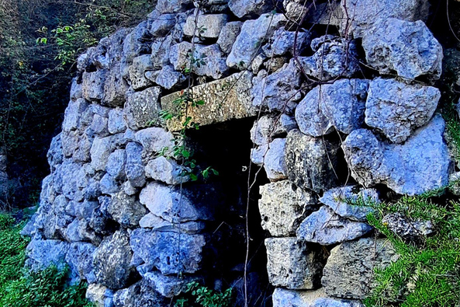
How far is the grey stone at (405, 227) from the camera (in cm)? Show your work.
Opposite edges: (382, 220), (433, 233)
Real size ≈ 19.4 cm
Size in pixels = √((433 - 382)² + (233 - 220)²) = 53 px
Focal length ≈ 420 px
Distance = focal length · real size / size in pixels = 420 · 19.4 / 53 = 153.7 cm
